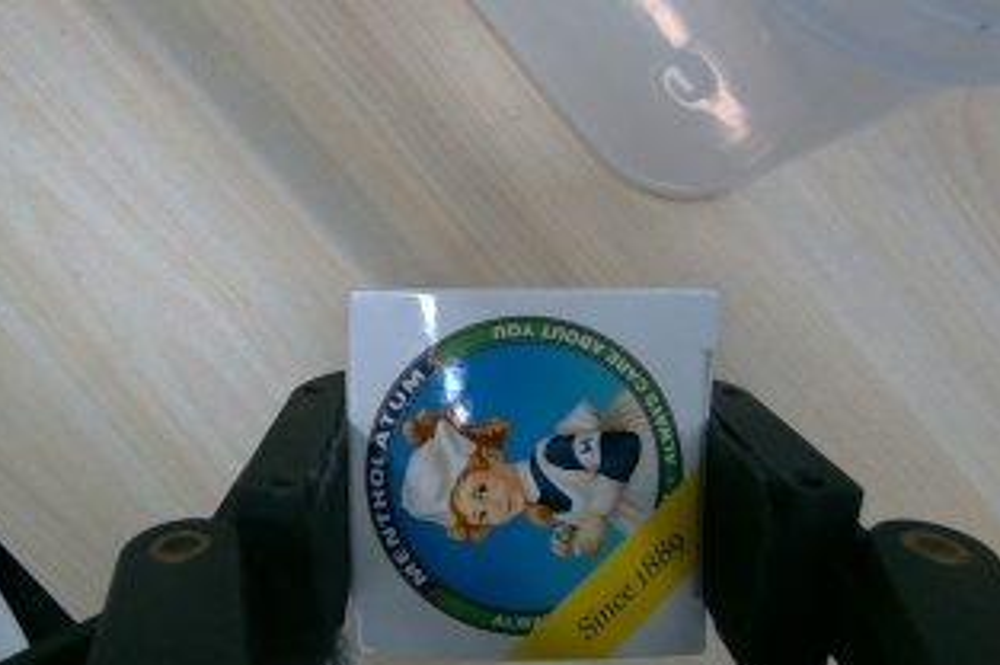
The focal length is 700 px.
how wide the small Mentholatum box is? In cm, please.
4.3
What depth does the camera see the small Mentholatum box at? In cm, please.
8.5
